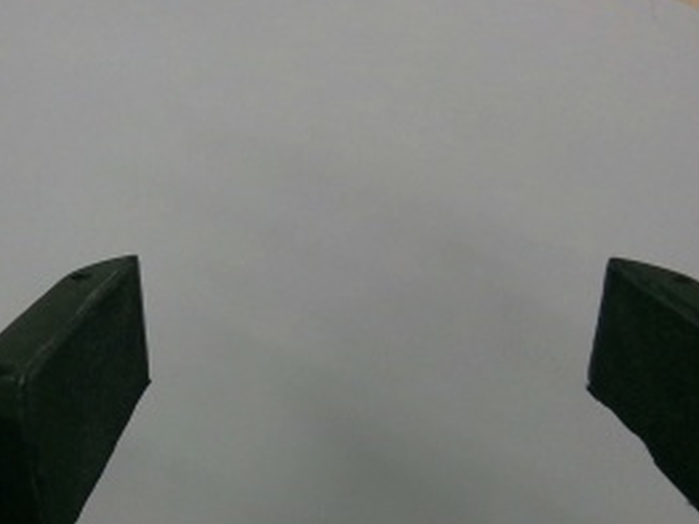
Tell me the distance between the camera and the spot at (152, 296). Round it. approx. 6 inches
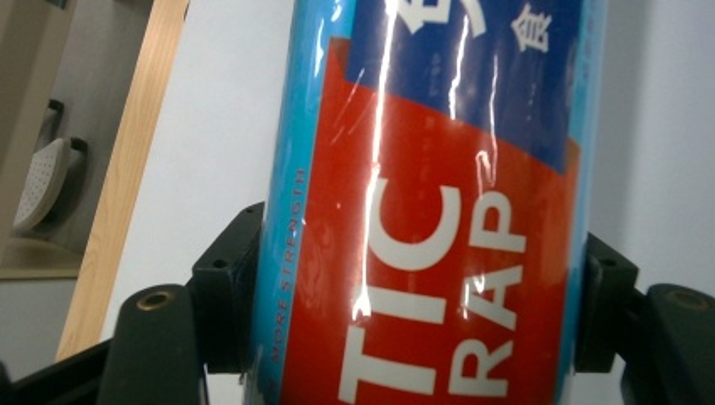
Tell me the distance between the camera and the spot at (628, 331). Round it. approx. 3 inches
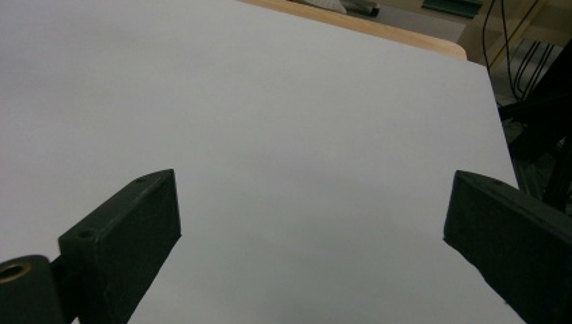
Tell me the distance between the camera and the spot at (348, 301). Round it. approx. 6 inches
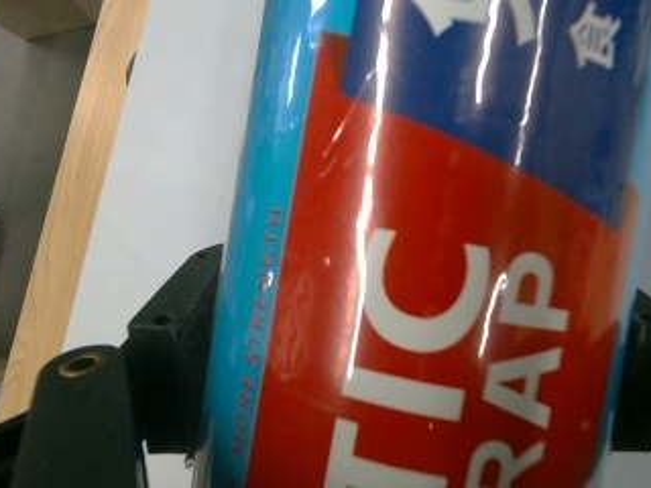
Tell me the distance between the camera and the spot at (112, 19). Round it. approx. 15 inches
